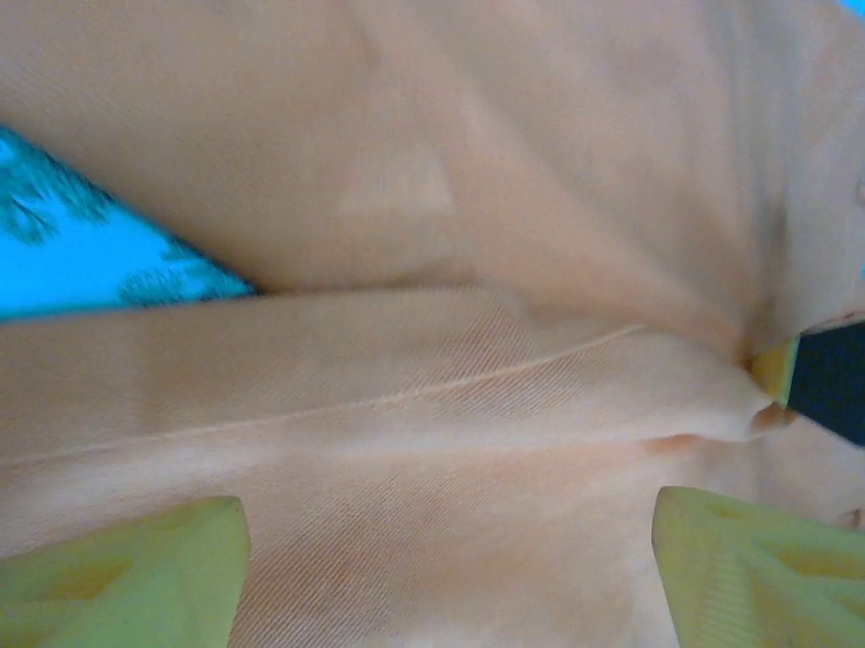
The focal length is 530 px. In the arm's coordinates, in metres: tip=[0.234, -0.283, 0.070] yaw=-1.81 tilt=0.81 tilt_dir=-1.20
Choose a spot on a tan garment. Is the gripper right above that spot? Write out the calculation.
Tan garment: at (449, 459)
Spot straight below the gripper: (306, 455)
Error right in the picture ≈ 0.050 m
Error up in the picture ≈ -0.010 m
Picture right, in the arm's axes = (cos(yaw), sin(yaw)) = (cos(-1.81), sin(-1.81)) = (-0.237, -0.972)
Picture up, in the arm's axes = (-sin(yaw), cos(yaw)) = (0.972, -0.237)
Move = error right × picture right + error up × picture up = 0.050 × (-0.237, -0.972) + (-0.010) × (0.972, -0.237) = (-0.022, -0.046) m
Target = tip + move = (0.234, -0.283) + (-0.022, -0.046) = (0.212, -0.329) m
Length of the move = √((-0.022)² + (-0.046)²) = 0.051 m
Lined up (within 0.02 m)? 0.051 ≥ 0.02, so no
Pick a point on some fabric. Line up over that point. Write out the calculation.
Fabric: at (76, 253)
Spot straight below the gripper: (306, 455)
Error right in the picture ≈ -0.049 m
Error up in the picture ≈ 0.050 m
Picture right, in the arm's axes = (cos(yaw), sin(yaw)) = (cos(-1.81), sin(-1.81)) = (-0.237, -0.972)
Picture up, in the arm's axes = (-sin(yaw), cos(yaw)) = (0.972, -0.237)
Move = error right × picture right + error up × picture up = -0.049 × (-0.237, -0.972) + 0.050 × (0.972, -0.237) = (0.060, 0.036) m
Target = tip + move = (0.234, -0.283) + (0.060, 0.036) = (0.294, -0.247) m
Length of the move = √(0.060² + 0.036²) = 0.070 m
Lined up before the move (within 0.02 m)? 0.070 ≥ 0.02, so no
